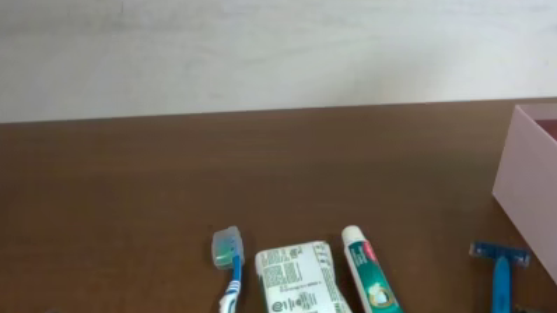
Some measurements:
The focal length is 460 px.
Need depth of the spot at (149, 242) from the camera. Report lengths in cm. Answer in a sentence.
It's about 39.1 cm away.
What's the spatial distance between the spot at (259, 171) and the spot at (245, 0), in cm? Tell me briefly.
Best guess: 22.4 cm.
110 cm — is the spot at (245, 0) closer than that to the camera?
yes
